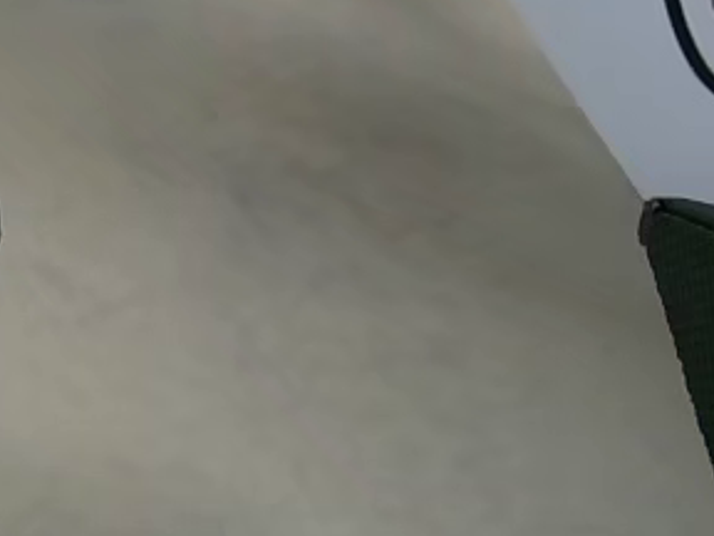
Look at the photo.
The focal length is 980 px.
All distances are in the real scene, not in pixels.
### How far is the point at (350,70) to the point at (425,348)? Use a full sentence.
The 3D distance between the point at (350,70) and the point at (425,348) comes to 16 cm.

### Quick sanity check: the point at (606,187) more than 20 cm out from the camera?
yes

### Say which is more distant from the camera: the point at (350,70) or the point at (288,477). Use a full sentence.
Between the point at (350,70) and the point at (288,477), the one lying at greater depth is the point at (350,70).

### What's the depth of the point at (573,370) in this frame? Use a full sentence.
The point at (573,370) is at a depth of 27 cm.

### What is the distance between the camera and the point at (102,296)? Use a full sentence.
The picture puts the point at (102,296) at a depth of 23 cm.

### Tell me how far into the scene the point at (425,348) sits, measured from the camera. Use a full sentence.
Along the camera's viewing axis, the point at (425,348) is 25 cm out.

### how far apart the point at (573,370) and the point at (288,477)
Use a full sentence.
As the crow flies, the point at (573,370) to the point at (288,477) is 9 cm.

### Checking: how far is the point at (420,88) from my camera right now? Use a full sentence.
In this image, the depth of the point at (420,88) is roughly 38 cm.

